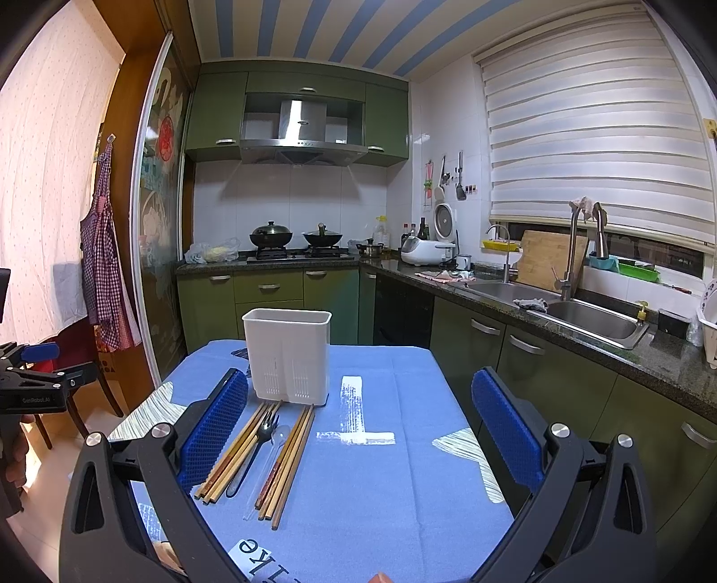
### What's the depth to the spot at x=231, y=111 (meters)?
1.514 m.

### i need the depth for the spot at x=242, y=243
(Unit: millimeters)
2115 mm.

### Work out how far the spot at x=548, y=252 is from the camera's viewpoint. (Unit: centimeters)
107.7 cm.

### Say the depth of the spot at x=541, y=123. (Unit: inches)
40.6 in.

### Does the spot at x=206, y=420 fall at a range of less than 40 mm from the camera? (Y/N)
N.

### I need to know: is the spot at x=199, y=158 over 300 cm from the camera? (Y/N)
N.

